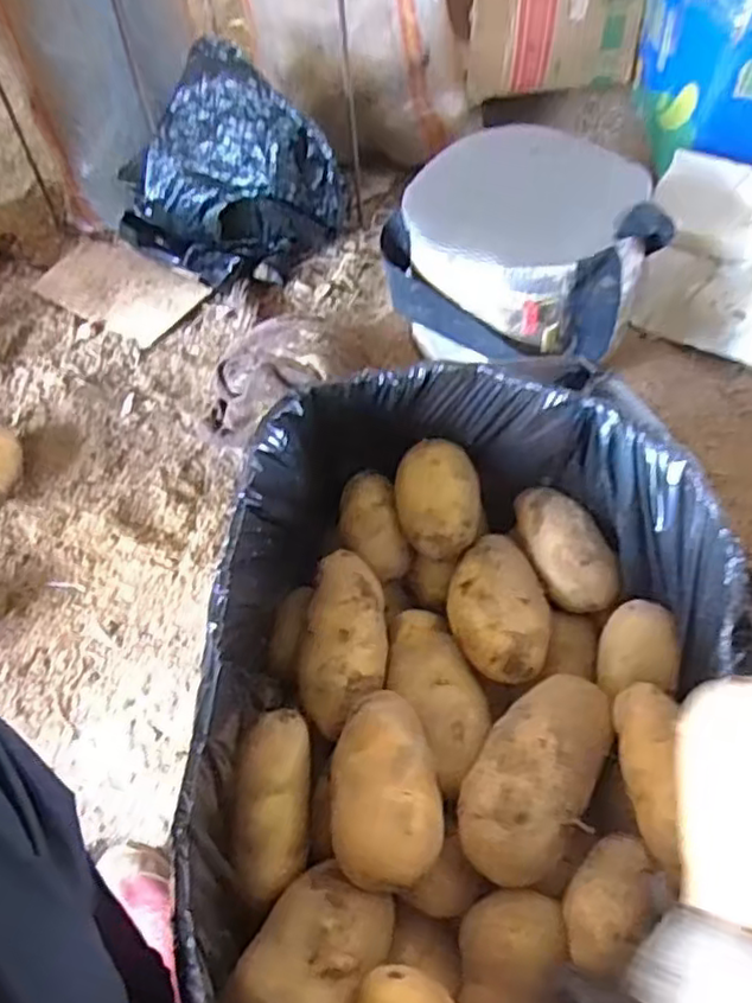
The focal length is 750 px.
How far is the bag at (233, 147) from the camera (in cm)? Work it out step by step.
Opposite edges: (247, 57), (137, 249)
Actual size ≈ 27.6 cm
Size in pixels = √((247 − 137)² + (249 − 57)²) = 221 px
Distance = focal length × actual size / size in pixels = 750 × 27.6 / 221 = 93.7 cm
